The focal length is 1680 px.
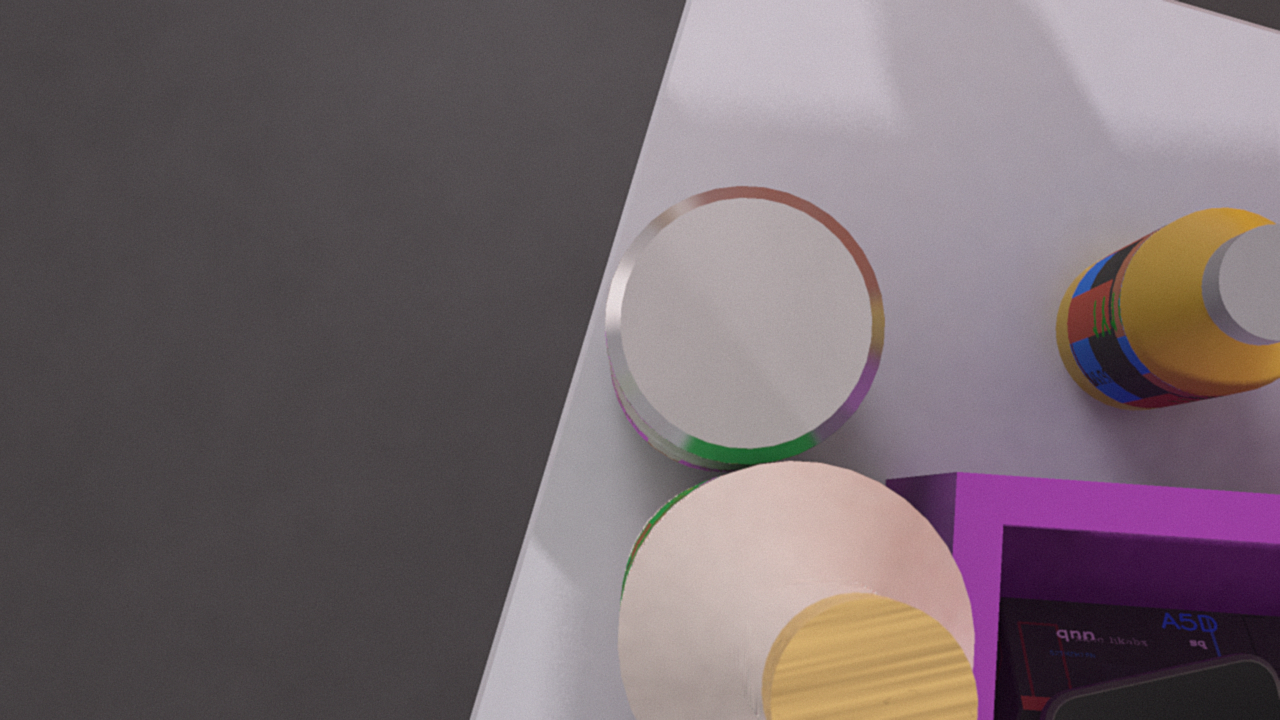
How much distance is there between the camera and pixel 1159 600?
54.0 cm

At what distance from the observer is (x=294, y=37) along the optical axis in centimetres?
119.4

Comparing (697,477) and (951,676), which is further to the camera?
(697,477)

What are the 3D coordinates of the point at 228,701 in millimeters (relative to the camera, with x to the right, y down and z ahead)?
(-283, 235, 1153)

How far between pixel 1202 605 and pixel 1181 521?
12.8cm

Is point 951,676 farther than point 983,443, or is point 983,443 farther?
point 983,443

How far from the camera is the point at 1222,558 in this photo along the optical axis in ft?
1.775

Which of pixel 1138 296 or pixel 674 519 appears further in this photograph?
pixel 1138 296

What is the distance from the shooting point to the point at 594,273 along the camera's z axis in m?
1.180

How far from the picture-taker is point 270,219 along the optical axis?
3.880 ft

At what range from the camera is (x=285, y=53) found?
1.193 metres

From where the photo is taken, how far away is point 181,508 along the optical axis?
1165 mm

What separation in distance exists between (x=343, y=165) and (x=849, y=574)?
92.9 centimetres

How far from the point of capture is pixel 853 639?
0.243 meters

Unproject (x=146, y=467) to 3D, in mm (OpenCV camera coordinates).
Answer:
(-343, 75, 1167)

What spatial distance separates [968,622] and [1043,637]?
158mm

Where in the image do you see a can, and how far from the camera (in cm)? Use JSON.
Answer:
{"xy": [742, 328], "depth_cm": 43.9}

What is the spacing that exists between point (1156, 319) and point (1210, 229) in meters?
0.028
